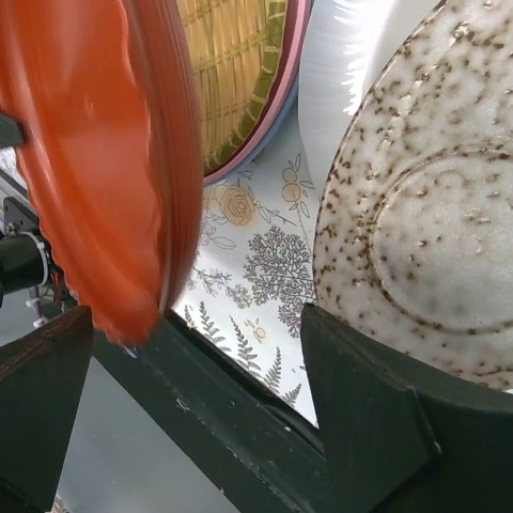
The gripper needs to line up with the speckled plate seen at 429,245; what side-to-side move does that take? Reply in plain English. Measured left/right from the fingertips, the speckled plate seen at 429,245 sits 9 centimetres to the right.
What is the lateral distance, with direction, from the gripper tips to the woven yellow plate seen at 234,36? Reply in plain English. The side offset from the fingertips to the woven yellow plate seen at 234,36 works out to 2 centimetres to the right.
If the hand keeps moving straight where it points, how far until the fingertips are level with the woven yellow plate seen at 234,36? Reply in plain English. The approach depth from the fingertips to the woven yellow plate seen at 234,36 is about 14 centimetres.
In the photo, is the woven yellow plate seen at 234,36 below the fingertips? No.
